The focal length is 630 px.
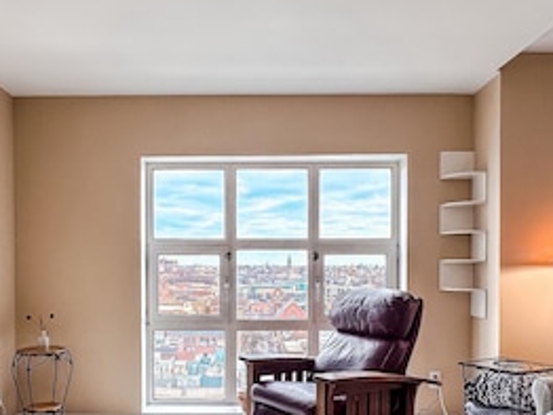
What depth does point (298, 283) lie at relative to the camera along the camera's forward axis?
15.0ft

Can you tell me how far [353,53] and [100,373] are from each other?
267cm

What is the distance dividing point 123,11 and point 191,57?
72 cm

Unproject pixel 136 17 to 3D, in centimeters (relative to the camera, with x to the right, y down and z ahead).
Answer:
(-67, -89, 308)

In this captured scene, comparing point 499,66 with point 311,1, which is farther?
point 499,66

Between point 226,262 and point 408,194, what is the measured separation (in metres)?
1.36

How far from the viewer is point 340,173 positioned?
15.4ft

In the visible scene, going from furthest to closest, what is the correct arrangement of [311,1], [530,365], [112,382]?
[112,382], [530,365], [311,1]

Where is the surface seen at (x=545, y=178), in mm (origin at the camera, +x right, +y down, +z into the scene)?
(1624, -159, 4014)

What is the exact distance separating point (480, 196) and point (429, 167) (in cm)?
40

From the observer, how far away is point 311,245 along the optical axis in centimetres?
460

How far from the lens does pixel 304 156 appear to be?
14.7 ft

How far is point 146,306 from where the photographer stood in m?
4.50

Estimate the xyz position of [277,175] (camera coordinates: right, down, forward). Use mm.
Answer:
(-3, -213, 4670)

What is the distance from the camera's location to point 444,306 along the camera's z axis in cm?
445

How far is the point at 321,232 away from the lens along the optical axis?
182 inches

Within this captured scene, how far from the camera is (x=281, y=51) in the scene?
3.61 meters

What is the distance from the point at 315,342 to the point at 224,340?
0.66 metres

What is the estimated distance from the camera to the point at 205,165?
464cm

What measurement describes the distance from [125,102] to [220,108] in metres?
0.66

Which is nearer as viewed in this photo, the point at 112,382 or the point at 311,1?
the point at 311,1

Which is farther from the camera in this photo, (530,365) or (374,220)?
(374,220)

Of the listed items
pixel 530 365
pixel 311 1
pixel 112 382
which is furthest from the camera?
pixel 112 382
